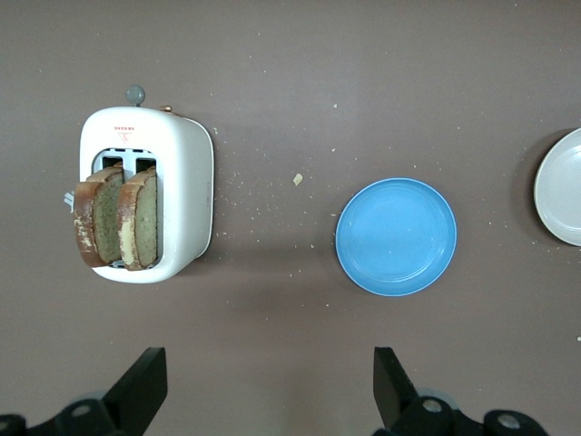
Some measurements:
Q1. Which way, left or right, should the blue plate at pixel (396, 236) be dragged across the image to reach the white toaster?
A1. left

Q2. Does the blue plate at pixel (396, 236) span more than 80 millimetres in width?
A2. Yes.

